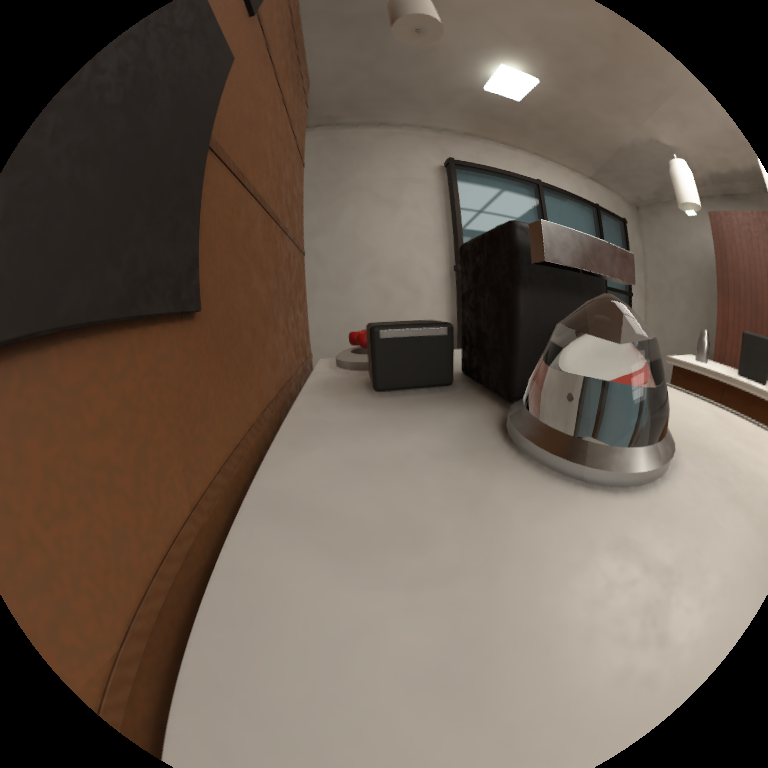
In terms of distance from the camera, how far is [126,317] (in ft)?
0.547

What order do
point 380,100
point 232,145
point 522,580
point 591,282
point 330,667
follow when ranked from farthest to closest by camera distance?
point 380,100 > point 591,282 > point 232,145 > point 522,580 > point 330,667

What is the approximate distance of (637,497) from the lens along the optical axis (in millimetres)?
259

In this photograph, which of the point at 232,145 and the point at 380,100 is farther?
the point at 380,100

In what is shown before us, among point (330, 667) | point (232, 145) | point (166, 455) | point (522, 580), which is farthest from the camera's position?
point (232, 145)

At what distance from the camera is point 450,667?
0.126m

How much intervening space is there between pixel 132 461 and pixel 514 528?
1.507 feet

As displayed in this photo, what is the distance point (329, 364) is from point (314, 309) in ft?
4.480

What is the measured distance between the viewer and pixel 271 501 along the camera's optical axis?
36.3cm

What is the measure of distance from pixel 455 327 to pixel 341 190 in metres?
1.910

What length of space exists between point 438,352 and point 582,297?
20.10 inches

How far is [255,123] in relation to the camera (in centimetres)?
40.2

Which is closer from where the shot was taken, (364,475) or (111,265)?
(111,265)

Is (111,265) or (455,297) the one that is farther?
(455,297)

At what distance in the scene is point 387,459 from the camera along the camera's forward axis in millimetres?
481

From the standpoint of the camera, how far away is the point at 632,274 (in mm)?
488

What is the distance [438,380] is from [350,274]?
197.4 cm

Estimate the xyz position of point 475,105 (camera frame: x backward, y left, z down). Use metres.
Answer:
(-1.481, -0.934, -2.841)

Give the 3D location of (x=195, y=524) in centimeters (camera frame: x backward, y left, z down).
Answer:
(-25.8, 25.5, 19.0)

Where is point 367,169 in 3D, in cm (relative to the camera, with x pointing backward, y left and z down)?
(-213.2, 17.4, -225.6)

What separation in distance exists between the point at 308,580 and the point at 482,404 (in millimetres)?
628

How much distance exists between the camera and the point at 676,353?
2452mm

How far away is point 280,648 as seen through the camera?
0.468 ft
